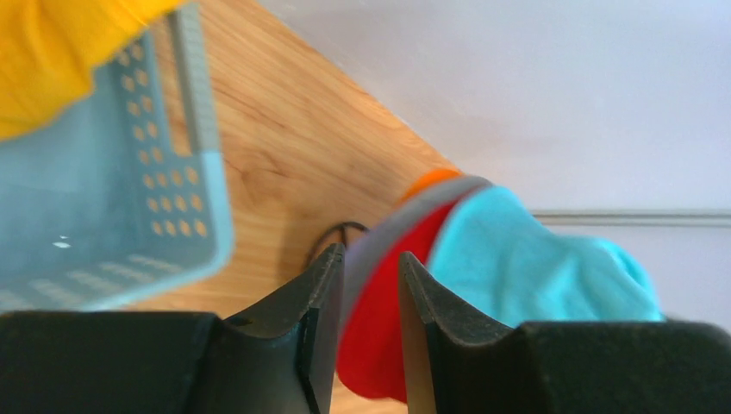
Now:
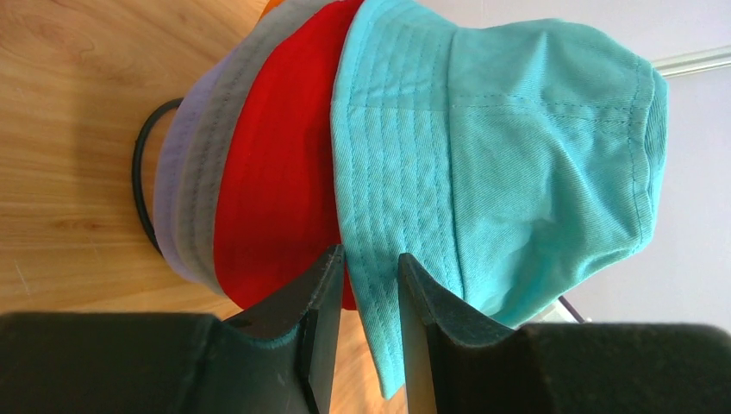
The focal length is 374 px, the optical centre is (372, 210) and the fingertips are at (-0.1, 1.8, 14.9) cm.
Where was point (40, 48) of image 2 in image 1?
[272, 204]
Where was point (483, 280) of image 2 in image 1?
out of view
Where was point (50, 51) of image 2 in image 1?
[276, 205]
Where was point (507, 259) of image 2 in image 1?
out of view
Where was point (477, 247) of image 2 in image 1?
out of view
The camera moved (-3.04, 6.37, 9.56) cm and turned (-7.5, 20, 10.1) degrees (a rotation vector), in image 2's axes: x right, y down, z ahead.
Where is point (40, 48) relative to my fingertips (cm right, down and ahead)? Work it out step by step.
Same point in image 1: (272, 204)
Lens distortion: small
With the camera's turn undone = (272, 204) rotated by (7.5, -20, -10.1) degrees = (105, 183)
Disparity in y = 183 - 48 = 135 px
Pixels from centre = 183 - 210 = -27 px
Depth = (focal length * move down - pixels from centre * move ahead) / disparity = (374 * 6.37 - (-27) * 9.56) / 135 = (2382.38 - (-258.12)) / 135 = 2640.5 / 135 = 19.6 cm
Right of the camera: about -17.6 cm
Down from the camera: about -8.6 cm
From the fingertips = (right, down, depth) - fingertips = (-17.6, -8.6, 19.6) - (-0.1, 1.8, 14.9) = (-17.5, -10.4, 4.7) cm
Between the fingers? no
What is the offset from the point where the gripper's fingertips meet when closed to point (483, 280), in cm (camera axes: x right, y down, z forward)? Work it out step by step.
Same point in image 1: out of view, so can't triangulate
Depth by eye: about 14.9 cm
Right of the camera = (x - centre x) * depth / focal length = (483 - 372) * 14.9 / 374 = 4.4 cm
Down from the camera = (y - centre y) * depth / focal length = (280 - 210) * 14.9 / 374 = 2.8 cm
From the fingertips = (right, down, depth) - fingertips = (4.4, 2.8, 14.9) - (-0.1, 1.8, 14.9) = (4.5, 1.0, 0.0) cm
Between the fingers? maybe
